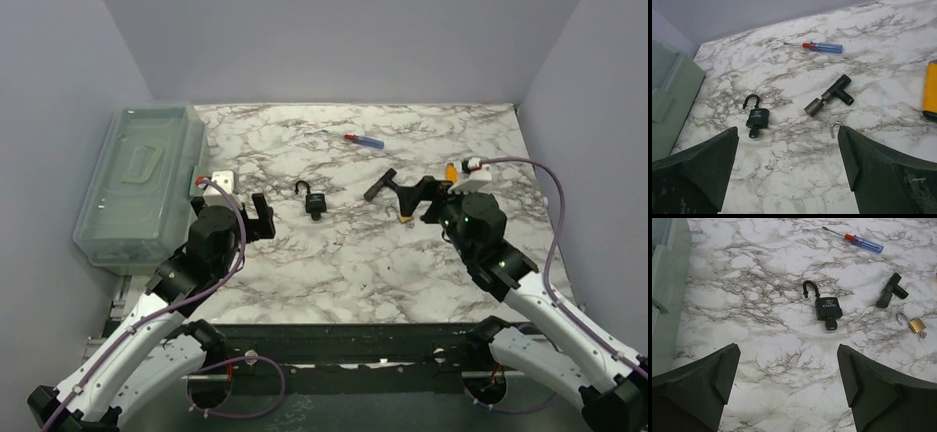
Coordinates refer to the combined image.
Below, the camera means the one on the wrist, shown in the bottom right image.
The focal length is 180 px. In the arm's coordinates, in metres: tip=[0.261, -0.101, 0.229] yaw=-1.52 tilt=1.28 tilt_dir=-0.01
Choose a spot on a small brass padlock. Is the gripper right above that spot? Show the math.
Small brass padlock: at (917, 324)
Spot straight below the gripper: (772, 378)
Error right in the image ≈ 0.362 m
Error up in the image ≈ 0.136 m
Image right, in the arm's axes = (cos(yaw), sin(yaw)) = (cos(-1.52), sin(-1.52)) = (0.051, -0.999)
Image up, in the arm's axes = (-sin(yaw), cos(yaw)) = (0.999, 0.051)
Move = error right · image right + error up · image up = 0.362 · (0.051, -0.999) + 0.136 · (0.999, 0.051) = (0.154, -0.355) m
Target = tip + move = (0.261, -0.101) + (0.154, -0.355) = (0.415, -0.456) m
Distance to move = √(0.154² + (-0.355)²) = 0.387 m
Lined up (within 0.02 m)? 0.387 ≥ 0.02, so no
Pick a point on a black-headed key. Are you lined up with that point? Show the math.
Black-headed key: at (830, 324)
Spot straight below the gripper: (772, 378)
Error right in the image ≈ 0.121 m
Error up in the image ≈ 0.114 m
Image right, in the arm's axes = (cos(yaw), sin(yaw)) = (cos(-1.52), sin(-1.52)) = (0.051, -0.999)
Image up, in the arm's axes = (-sin(yaw), cos(yaw)) = (0.999, 0.051)
Move = error right · image right + error up · image up = 0.121 · (0.051, -0.999) + 0.114 · (0.999, 0.051) = (0.120, -0.115) m
Target = tip + move = (0.261, -0.101) + (0.120, -0.115) = (0.381, -0.216) m
Distance to move = √(0.120² + (-0.115)²) = 0.166 m
Lined up (within 0.02 m)? 0.166 ≥ 0.02, so no
